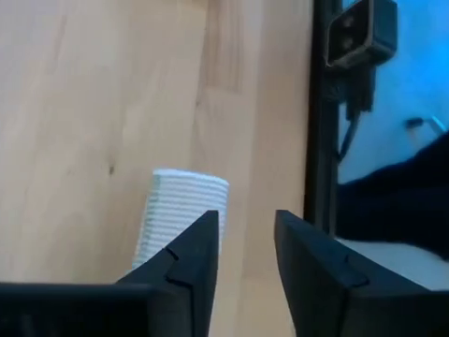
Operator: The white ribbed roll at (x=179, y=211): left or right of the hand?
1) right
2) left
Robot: 2
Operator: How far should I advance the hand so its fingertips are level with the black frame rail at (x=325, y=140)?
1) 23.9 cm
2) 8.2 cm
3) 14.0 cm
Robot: 3
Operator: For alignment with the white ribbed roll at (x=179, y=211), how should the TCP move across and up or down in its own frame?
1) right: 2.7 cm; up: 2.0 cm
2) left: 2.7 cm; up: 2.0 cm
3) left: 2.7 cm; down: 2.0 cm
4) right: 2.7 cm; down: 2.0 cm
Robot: 3
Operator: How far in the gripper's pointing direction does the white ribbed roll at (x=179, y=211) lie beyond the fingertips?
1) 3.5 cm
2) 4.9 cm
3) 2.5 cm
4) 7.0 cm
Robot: 2
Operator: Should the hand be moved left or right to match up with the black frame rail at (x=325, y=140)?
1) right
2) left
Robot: 1
